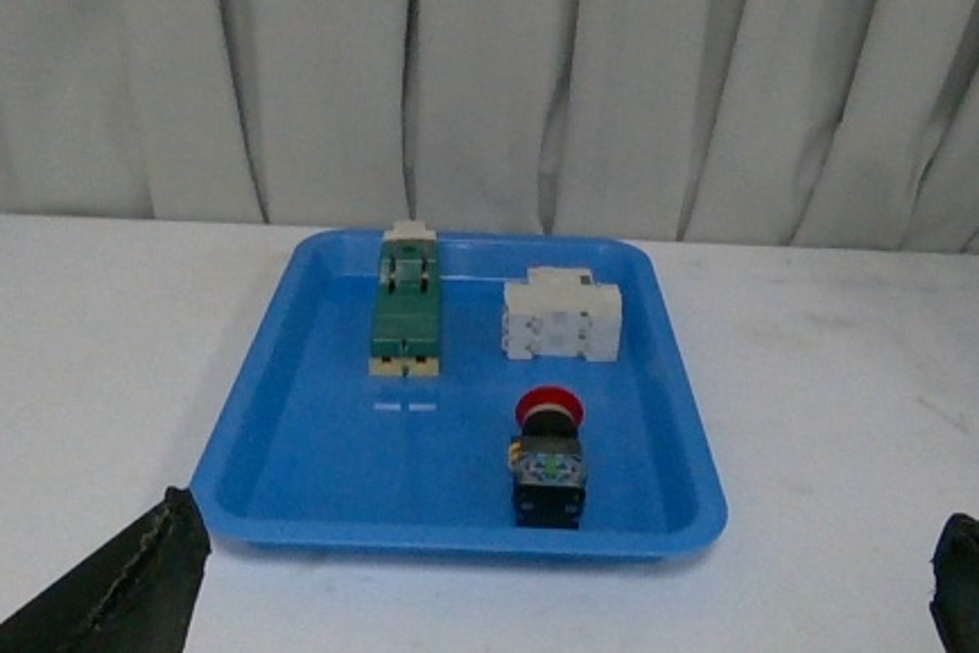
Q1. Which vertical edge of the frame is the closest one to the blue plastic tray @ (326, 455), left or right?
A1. left

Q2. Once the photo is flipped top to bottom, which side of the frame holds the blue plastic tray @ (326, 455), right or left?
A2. left

